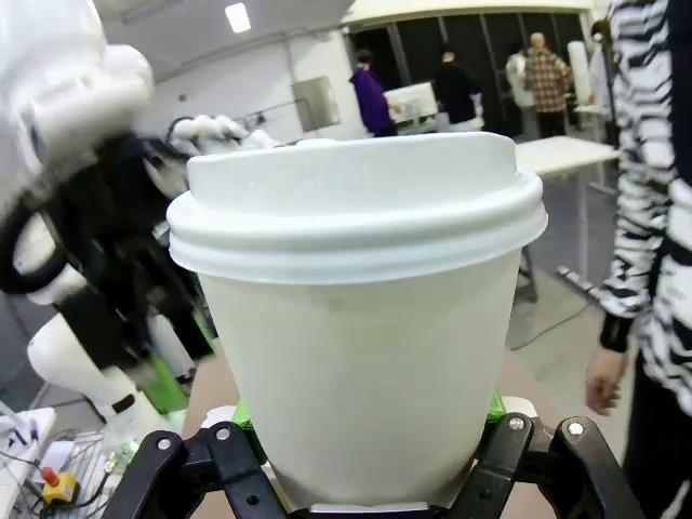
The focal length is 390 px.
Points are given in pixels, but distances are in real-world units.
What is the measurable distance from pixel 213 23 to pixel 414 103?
103.13 inches

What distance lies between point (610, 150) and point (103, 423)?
135.22 inches

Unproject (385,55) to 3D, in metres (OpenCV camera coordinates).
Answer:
(0.639, -3.462, 5.679)

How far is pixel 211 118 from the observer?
2.126m

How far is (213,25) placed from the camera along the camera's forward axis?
3.648 m

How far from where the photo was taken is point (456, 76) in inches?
148.75

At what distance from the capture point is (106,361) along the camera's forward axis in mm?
195

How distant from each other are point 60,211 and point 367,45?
6493mm

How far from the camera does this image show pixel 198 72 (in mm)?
5377

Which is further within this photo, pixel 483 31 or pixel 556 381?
pixel 483 31

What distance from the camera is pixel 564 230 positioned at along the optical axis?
2826 mm

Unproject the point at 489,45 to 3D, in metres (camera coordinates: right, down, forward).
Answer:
(2.464, -3.855, 5.678)

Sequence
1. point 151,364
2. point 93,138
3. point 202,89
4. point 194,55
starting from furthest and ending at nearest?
point 202,89
point 194,55
point 151,364
point 93,138

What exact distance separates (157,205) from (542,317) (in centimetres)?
224.1

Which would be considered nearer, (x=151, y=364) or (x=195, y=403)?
(x=151, y=364)

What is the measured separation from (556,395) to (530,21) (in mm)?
6755

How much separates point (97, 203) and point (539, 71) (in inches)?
181.13

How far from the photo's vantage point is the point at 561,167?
1.525m

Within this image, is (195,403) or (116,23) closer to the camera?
(195,403)

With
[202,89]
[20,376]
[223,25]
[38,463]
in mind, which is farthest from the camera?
[202,89]

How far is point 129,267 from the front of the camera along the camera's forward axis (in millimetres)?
228

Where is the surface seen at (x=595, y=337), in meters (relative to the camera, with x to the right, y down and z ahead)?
(1.308, 0.354, 1.754)

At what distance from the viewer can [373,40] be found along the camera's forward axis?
219.63 inches
